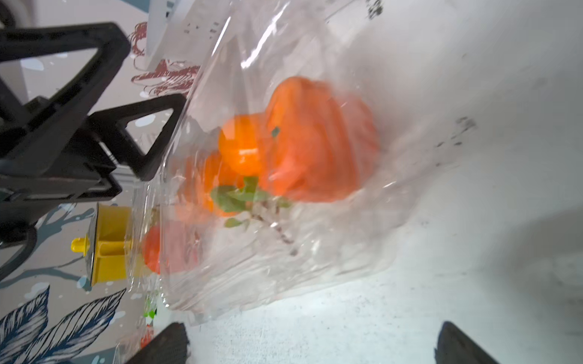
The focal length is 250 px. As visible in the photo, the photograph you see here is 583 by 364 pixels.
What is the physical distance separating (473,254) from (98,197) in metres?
0.256

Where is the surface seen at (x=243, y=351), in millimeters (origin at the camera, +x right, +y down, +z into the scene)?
(-51, 172, 272)

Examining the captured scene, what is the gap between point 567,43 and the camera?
9.4 centimetres

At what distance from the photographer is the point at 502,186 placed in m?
0.106

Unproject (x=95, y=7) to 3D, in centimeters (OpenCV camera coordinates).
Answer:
(-31.2, -25.9, 43.9)

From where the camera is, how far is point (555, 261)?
0.089m

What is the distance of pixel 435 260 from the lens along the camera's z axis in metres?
0.125

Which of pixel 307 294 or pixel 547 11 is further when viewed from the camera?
pixel 307 294

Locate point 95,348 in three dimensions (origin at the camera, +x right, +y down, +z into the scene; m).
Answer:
(-0.501, 0.402, 0.677)

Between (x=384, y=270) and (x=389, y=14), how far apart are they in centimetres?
15.3

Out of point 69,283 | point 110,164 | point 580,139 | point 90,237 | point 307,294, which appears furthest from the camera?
point 69,283

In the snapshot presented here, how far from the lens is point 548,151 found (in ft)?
0.310

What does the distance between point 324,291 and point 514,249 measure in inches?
4.78

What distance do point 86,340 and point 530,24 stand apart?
955 mm

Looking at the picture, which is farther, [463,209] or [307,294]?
[307,294]

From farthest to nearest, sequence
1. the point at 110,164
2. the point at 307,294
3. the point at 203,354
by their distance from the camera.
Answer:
the point at 203,354 → the point at 110,164 → the point at 307,294

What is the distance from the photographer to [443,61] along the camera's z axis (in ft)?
0.434

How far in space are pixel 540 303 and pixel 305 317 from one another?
0.150 m

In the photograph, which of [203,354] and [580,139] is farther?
[203,354]

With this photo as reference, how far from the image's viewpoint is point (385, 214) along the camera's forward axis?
15.1 cm

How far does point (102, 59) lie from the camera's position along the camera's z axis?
14.0cm

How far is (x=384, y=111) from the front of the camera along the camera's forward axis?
15.9cm

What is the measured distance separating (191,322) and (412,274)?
1.273ft
